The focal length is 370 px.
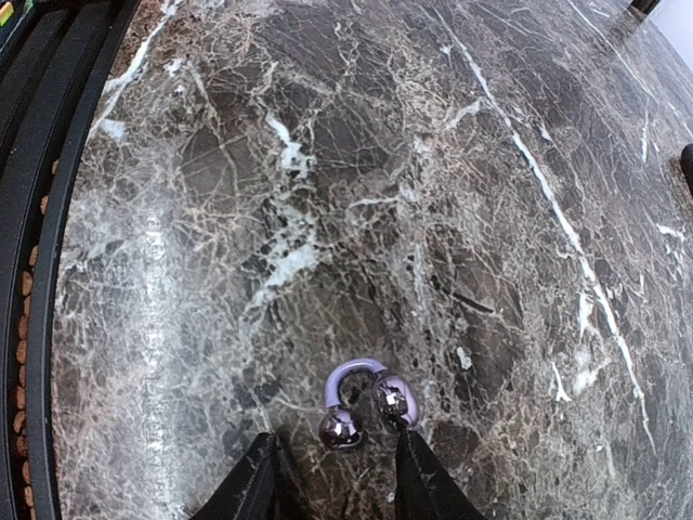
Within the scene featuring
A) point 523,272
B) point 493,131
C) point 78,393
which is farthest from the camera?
point 493,131

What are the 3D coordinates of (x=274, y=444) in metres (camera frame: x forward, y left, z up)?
(0.093, 0.017, -0.051)

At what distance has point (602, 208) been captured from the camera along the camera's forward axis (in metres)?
0.159

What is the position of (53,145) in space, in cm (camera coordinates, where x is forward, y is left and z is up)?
(11.7, 11.6, 4.7)

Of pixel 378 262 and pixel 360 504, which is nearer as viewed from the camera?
pixel 360 504

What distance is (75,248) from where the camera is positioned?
10.6cm

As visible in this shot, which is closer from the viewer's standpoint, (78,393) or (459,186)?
(78,393)

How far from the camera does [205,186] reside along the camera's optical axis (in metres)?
0.123

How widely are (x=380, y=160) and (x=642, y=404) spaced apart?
166 millimetres

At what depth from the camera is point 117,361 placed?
9.7 cm

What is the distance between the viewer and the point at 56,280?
0.331 ft

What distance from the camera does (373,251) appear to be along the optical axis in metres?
0.125

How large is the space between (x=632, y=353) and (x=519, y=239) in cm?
8.3

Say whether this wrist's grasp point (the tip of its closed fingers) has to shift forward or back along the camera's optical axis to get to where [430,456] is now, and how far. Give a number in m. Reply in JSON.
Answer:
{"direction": "back", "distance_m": 0.017}

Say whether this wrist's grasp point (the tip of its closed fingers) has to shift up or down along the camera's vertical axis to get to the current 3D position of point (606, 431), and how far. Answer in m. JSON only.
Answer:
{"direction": "down", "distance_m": 0.020}

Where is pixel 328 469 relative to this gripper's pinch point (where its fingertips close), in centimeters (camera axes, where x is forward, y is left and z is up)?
(0.4, 0.3, -0.9)

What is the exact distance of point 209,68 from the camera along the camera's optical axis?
0.143 m

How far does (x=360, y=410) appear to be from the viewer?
106mm

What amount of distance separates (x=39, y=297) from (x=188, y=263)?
56 millimetres

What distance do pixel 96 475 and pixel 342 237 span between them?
11.2cm

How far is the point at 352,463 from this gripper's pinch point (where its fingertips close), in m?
0.011

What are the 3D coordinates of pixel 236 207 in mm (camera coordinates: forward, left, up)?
(122, 34, 18)

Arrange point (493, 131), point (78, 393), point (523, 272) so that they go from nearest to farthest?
point (78, 393) → point (523, 272) → point (493, 131)

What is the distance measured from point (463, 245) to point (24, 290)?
16.1 centimetres

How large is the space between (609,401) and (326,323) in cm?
12.7

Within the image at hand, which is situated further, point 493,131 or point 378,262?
point 493,131

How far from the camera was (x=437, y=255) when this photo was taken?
0.425 ft
